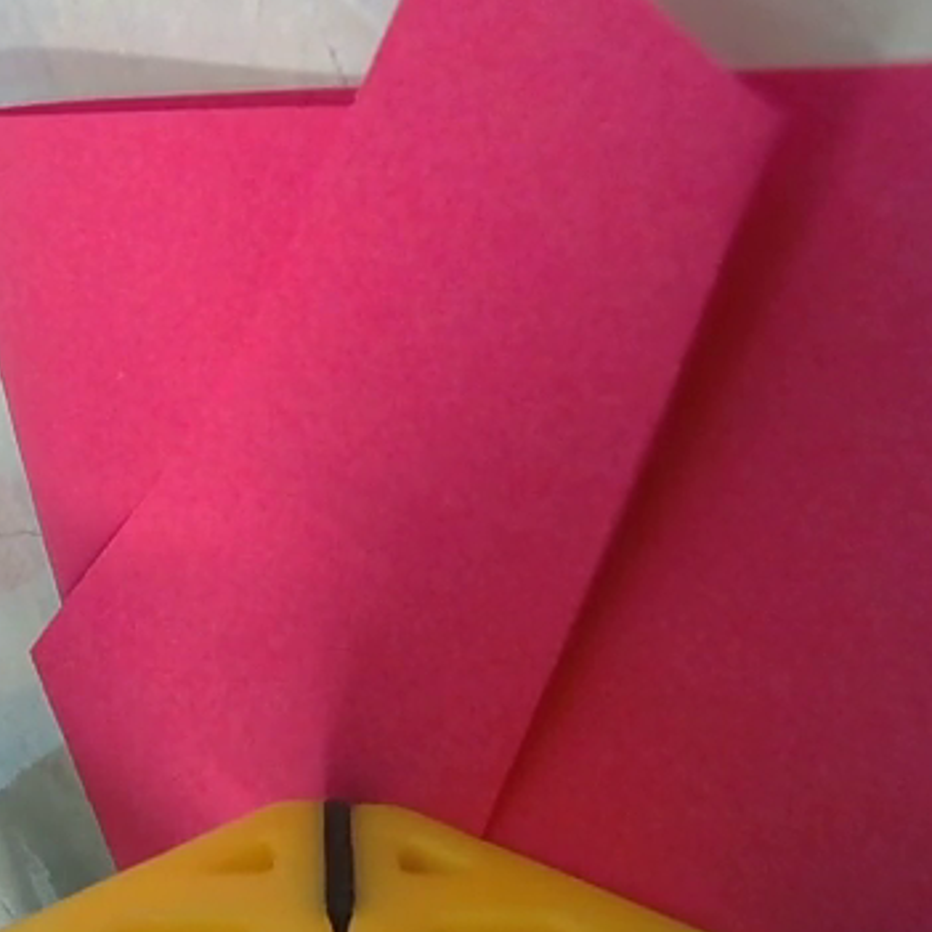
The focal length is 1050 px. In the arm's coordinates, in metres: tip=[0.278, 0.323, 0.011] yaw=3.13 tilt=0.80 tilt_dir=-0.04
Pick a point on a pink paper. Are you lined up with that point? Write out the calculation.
Pink paper: at (330, 609)
Where the gripper would land if lowered vertically: (354, 851)
Gap right in the image ≈ 0.000 m
Gap up in the image ≈ 0.027 m
Image right, in the arm's axes = (cos(yaw), sin(yaw)) = (cos(3.13), sin(3.13)) = (-1.000, 0.012)
Image up, in the arm's axes = (-sin(yaw), cos(yaw)) = (-0.012, -1.000)
Move = gap right × image right + gap up × image up = 0.000 × (-1.000, 0.012) + 0.027 × (-0.012, -1.000) = (0.000, -0.027) m
Target = tip + move = (0.278, 0.323) + (0.000, -0.027) = (0.278, 0.296) m
Length of the move = √(0.000² + (-0.027)²) = 0.027 m
Lined up (within 0.02 m)? 0.027 ≥ 0.02, so no
